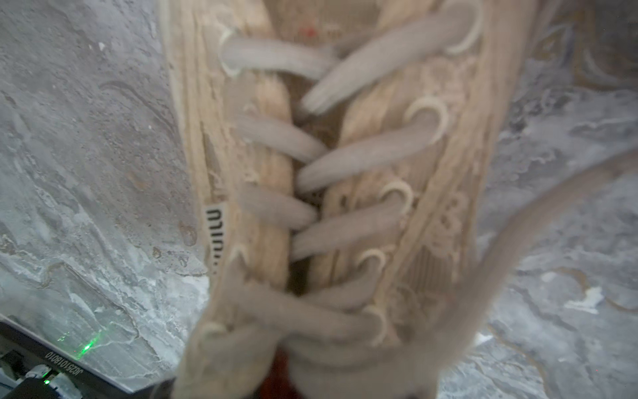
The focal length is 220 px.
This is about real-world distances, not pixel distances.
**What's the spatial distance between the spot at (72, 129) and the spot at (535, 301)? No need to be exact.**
That's roughly 263 mm.

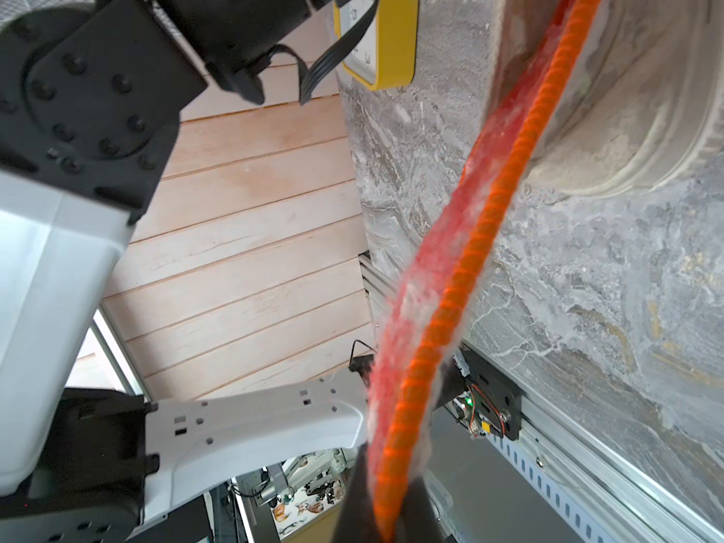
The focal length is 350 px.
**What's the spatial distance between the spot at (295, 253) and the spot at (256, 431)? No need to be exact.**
That's roughly 387 mm.

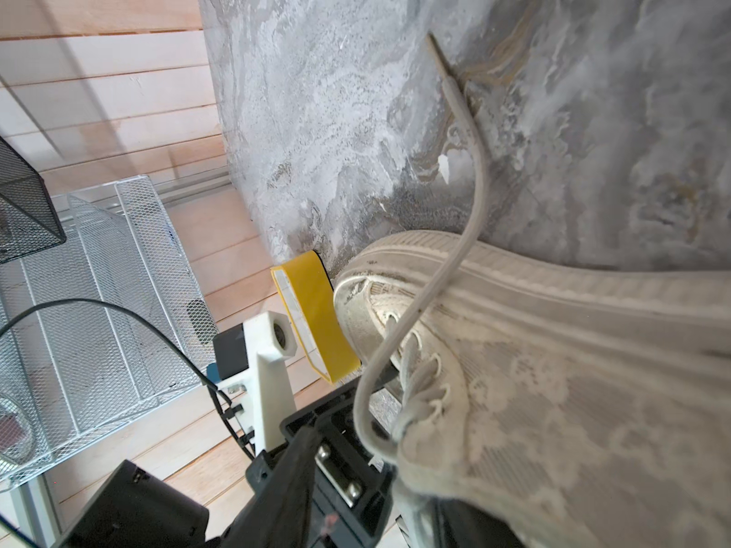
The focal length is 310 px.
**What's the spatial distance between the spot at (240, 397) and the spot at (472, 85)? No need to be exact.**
That's roughly 217 mm.

